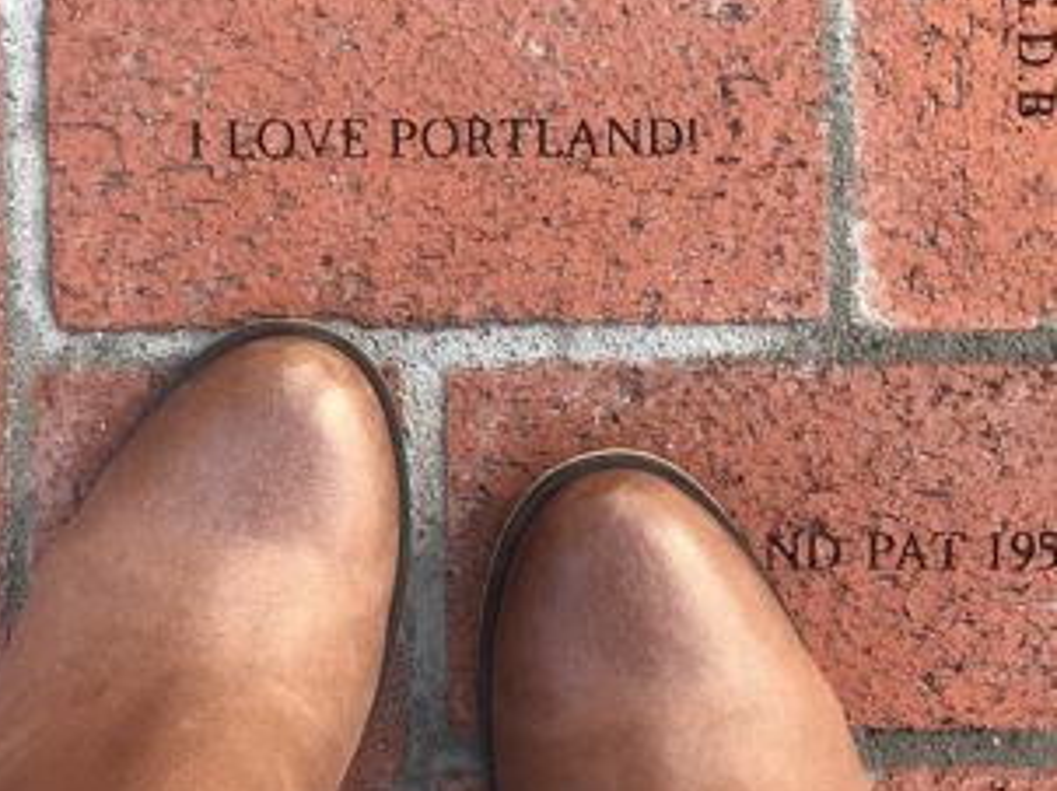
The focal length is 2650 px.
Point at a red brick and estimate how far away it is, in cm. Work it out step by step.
Location: (435, 201)
Endpoints: (50, 138), (820, 138)
Size in the image = 820 - 50 = 770 px
Real size ≈ 20.0 cm
Depth = focal length × real size / size in the image = 2650 × 20.0 / 770 = 68.8 cm
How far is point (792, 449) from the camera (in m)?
0.70
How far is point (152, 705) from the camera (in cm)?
64.8
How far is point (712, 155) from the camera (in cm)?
68.9
